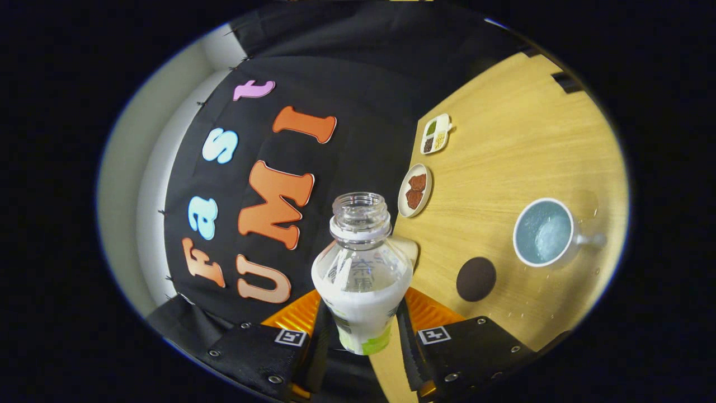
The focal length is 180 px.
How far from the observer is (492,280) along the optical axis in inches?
9.14

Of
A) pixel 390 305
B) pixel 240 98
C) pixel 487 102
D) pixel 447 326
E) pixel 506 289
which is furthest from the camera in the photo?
pixel 240 98

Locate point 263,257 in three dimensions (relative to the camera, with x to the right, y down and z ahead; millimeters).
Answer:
(-419, 237, 668)

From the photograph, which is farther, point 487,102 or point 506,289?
point 487,102

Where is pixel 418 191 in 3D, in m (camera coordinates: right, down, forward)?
(0.181, -0.063, 0.572)

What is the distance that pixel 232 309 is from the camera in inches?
25.06

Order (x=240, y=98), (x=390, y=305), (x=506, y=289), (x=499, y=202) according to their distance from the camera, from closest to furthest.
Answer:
(x=390, y=305) < (x=506, y=289) < (x=499, y=202) < (x=240, y=98)

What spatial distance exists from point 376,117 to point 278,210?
63.1 centimetres

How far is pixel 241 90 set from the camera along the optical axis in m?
0.639

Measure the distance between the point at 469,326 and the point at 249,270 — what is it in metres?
0.847

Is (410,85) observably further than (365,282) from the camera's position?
Yes

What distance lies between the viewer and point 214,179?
24.56 inches

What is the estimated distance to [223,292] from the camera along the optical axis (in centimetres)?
63.3

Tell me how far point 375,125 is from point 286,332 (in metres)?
0.845

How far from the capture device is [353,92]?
721 mm

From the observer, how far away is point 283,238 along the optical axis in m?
0.681

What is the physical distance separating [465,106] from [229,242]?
1081mm

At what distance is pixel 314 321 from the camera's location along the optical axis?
0.088 m

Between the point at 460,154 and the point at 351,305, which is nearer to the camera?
the point at 351,305

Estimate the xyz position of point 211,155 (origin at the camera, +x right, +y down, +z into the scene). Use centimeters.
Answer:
(-72.6, -29.0, 61.7)

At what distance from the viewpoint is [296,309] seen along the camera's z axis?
0.098m

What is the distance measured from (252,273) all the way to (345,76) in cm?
118.4
